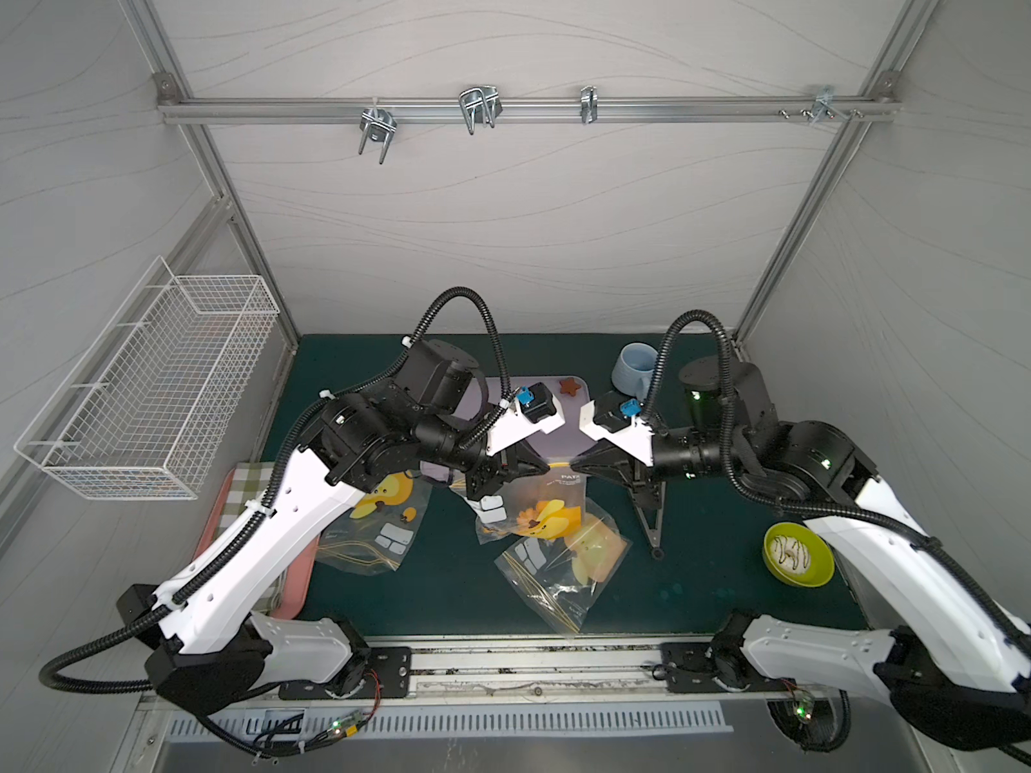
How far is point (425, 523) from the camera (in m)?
0.898
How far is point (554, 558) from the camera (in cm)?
85.8
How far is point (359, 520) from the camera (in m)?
0.897
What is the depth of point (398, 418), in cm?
46.6
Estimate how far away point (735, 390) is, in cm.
42.7
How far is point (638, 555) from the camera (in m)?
0.874
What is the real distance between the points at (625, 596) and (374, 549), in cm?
45.4
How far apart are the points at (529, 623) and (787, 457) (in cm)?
54.7
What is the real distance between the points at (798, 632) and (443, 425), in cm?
51.5
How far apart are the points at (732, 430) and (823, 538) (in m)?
0.122
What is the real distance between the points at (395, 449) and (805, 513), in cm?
36.3
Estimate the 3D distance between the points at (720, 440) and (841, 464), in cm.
9.9
